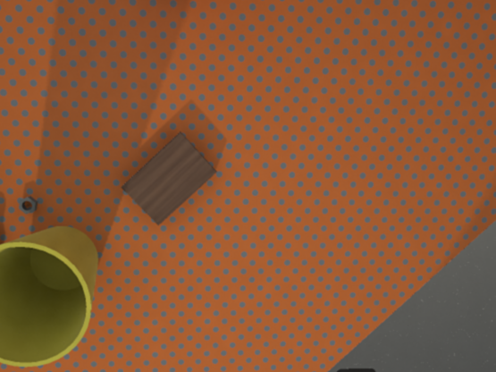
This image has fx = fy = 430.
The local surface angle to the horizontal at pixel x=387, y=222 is 0 deg.
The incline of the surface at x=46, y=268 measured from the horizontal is 0 deg.
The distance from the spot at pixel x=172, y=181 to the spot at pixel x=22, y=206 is 12.8 centimetres.
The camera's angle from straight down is 12 deg.
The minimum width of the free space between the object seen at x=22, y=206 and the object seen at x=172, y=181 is 7.3 centimetres.
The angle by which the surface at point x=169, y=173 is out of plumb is 90 deg.
